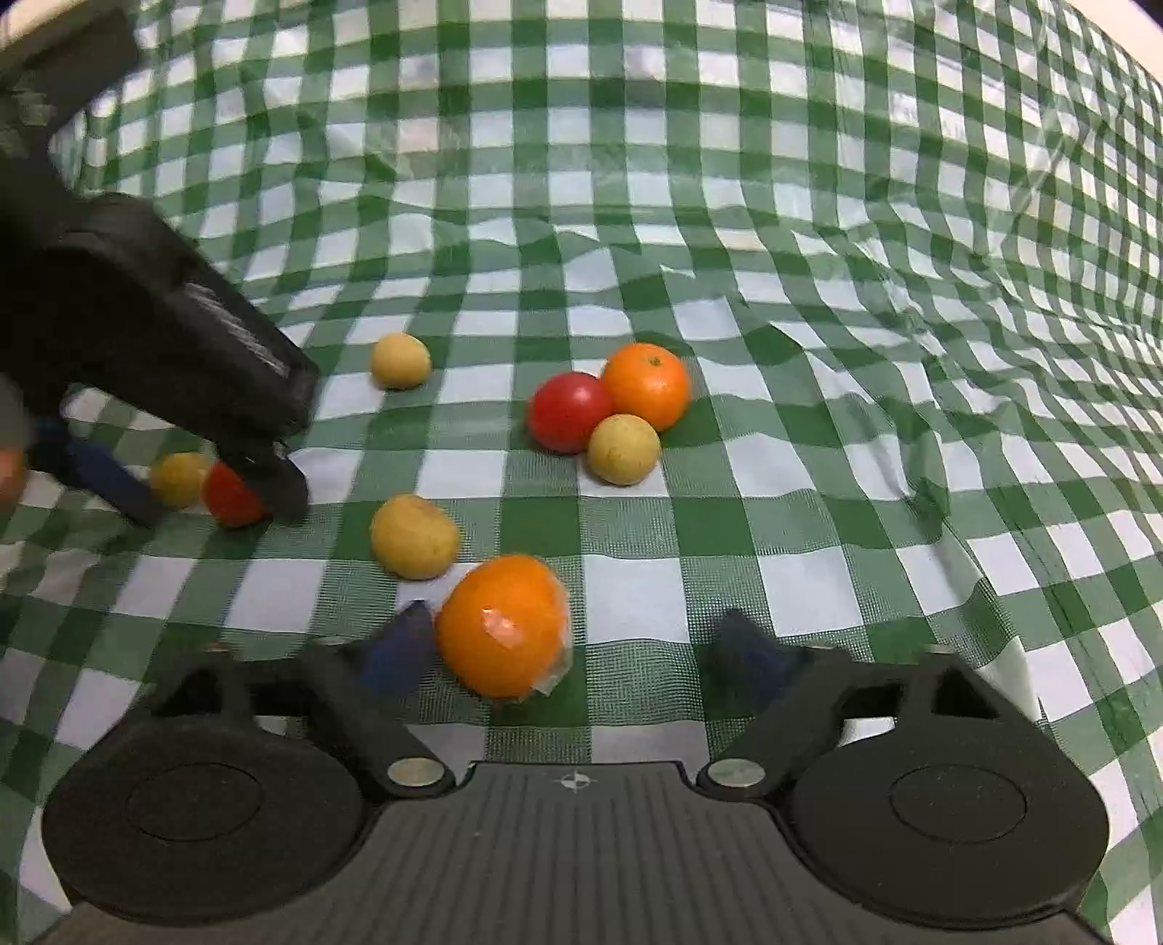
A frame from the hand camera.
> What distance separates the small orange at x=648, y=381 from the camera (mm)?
209mm
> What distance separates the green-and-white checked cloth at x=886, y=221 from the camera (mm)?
371mm
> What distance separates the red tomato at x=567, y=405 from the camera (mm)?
203mm
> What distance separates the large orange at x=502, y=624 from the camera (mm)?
130mm
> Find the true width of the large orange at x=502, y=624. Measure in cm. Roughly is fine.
4cm
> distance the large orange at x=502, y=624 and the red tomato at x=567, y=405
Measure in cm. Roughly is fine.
10cm
